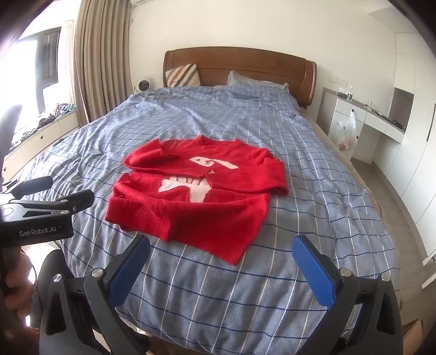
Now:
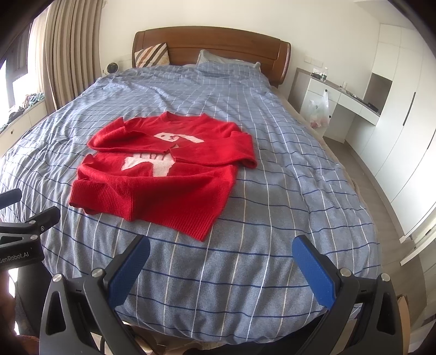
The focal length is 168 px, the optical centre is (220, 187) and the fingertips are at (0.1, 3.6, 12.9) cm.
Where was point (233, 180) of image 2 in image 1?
[267, 208]
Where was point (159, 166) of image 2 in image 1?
[196, 191]
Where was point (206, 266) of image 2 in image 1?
[236, 288]
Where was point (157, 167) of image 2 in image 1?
[194, 192]
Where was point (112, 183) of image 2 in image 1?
[150, 205]
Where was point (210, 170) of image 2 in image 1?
[245, 198]
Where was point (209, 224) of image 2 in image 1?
[243, 249]
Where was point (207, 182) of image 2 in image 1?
[242, 209]
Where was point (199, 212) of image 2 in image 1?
[233, 238]
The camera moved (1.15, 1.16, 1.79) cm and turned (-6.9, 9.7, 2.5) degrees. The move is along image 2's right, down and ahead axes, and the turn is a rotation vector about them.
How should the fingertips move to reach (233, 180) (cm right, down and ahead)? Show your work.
Same point in image 1: (267, 208)
Lens distortion: small
Without the rotation = (267, 208) rotated by (6.9, -9.7, -2.5) degrees = (238, 186)
Parallax in y = 186 − 180 = 6 px, too small to triangulate
Estimated depth ≈ 27.3 cm
Right of the camera = (x − centre x) × depth / focal length = (233 − 220) × 27.3 / 168 = 2.1 cm
Down from the camera = (y − centre y) × depth / focal length = (180 − 187) × 27.3 / 168 = -1.1 cm
From the fingertips = (right, down, depth) − fingertips = (2.1, -1.1, 27.3) − (0.1, 3.6, 12.9) = (2.0, -4.7, 14.4) cm
Between the fingers? no
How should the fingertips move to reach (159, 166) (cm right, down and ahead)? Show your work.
Same point in image 1: (196, 191)
Lens distortion: small
Without the rotation = (196, 191) rotated by (6.9, -9.7, -2.5) degrees = (166, 172)
Parallax in x = 166 − 159 = 7 px, too small to triangulate
Estimated depth ≈ 31.2 cm
Right of the camera ≈ -11.9 cm
Down from the camera ≈ -4.1 cm
From the fingertips = (right, down, depth) − fingertips = (-11.9, -4.1, 31.2) − (0.1, 3.6, 12.9) = (-12.0, -7.7, 18.3) cm
Between the fingers? no
